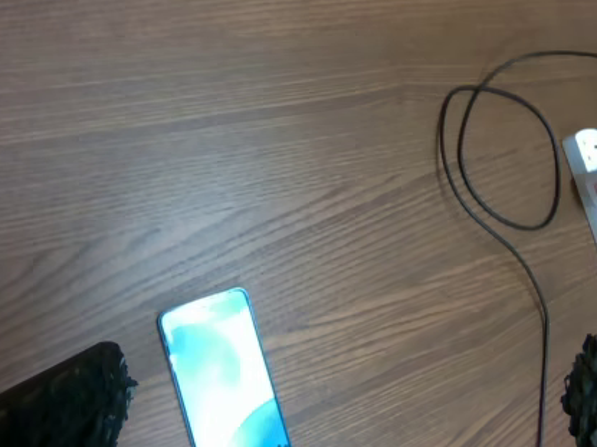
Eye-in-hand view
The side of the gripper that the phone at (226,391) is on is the left.
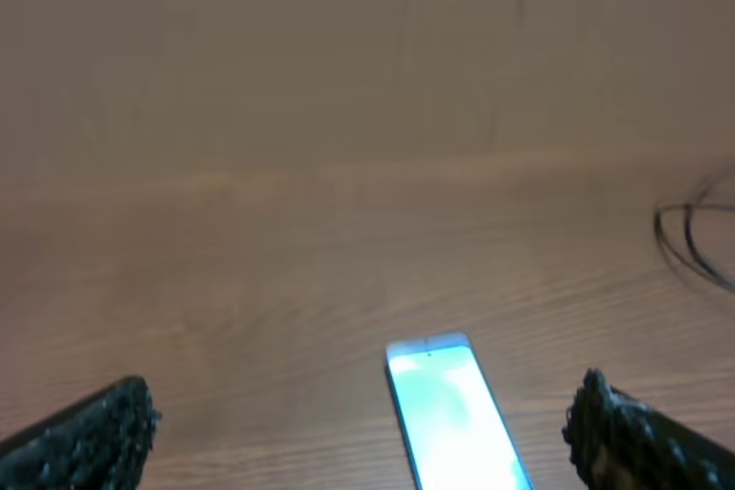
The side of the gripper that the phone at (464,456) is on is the right.
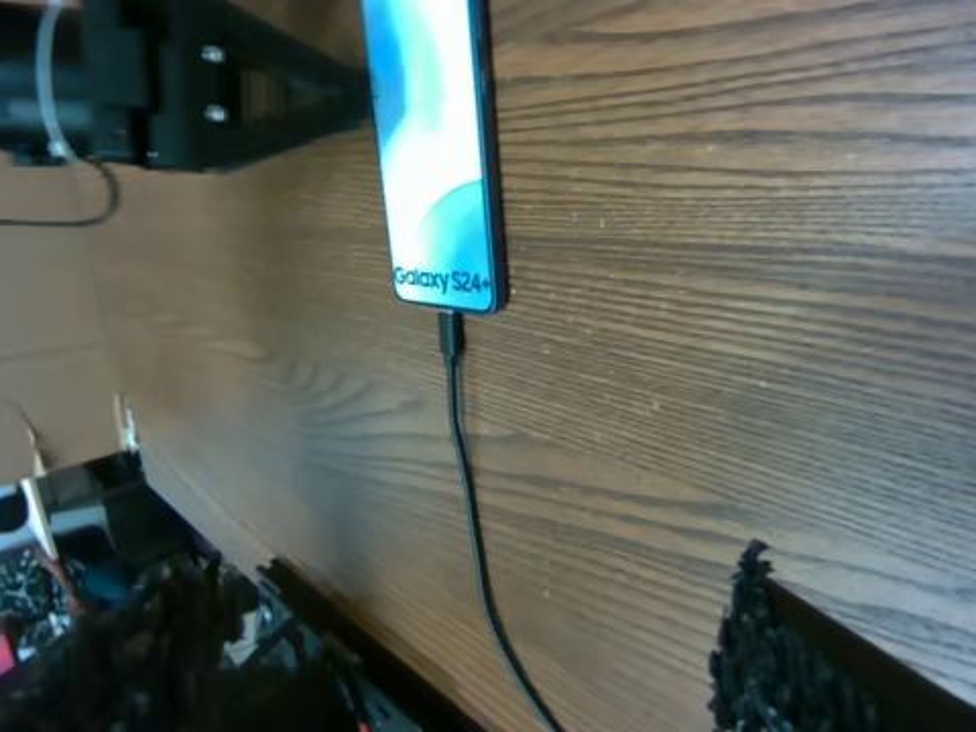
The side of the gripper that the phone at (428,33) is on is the left.
